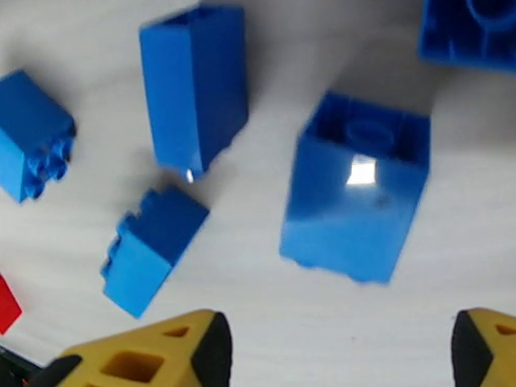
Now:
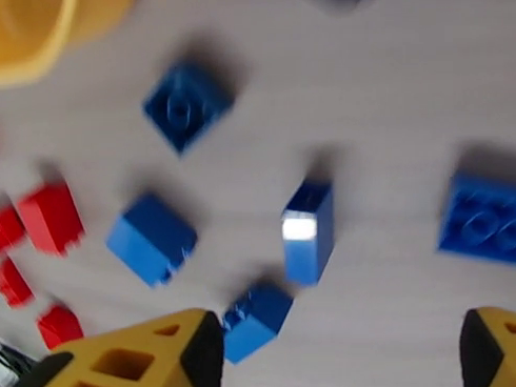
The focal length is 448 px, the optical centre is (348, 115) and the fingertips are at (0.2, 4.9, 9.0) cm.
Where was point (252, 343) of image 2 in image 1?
[147, 284]
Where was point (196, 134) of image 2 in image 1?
out of view
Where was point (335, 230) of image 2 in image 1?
[252, 72]
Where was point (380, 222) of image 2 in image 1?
[320, 42]
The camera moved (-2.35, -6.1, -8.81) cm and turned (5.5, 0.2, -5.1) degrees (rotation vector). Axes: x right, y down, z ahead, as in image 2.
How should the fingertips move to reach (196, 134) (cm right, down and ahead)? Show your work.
In image 1: out of view, so can't triangulate
Depth by eye ≈ 19.3 cm
Right of the camera ≈ -6.9 cm
Down from the camera ≈ 0.8 cm
Offset = (right, down, depth) - fingertips = (-6.9, 0.8, 19.3) - (0.2, 4.9, 9.0) = (-7.1, -4.1, 10.3) cm
If I closed now, would that point be between the fingertips? no
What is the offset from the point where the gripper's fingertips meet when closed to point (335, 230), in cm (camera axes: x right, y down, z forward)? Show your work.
In image 1: (252, 72)
Lens distortion: small
With the camera's turn undone = (252, 72) rotated by (-5.5, -0.2, 5.1) degrees = (253, 107)
Disparity in y = 107 - 230 = -123 px
Pixels from centre = 107 - 115 = -8 px
Depth = (focal length · move down - pixels from centre · move ahead) / disparity = (448 · (-6.1) - (-8) · (-8.81)) / (-123) = (-2732.8 - 70.48) / (-123) = -2803.28 / (-123) = 22.8 cm
Right of the camera ≈ -0.7 cm
Down from the camera ≈ 6.0 cm
Offset = (right, down, depth) - fingertips = (-0.7, 6.0, 22.8) - (0.2, 4.9, 9.0) = (-0.9, 1.1, 13.8) cm
If I closed now, would that point be between the fingertips? no
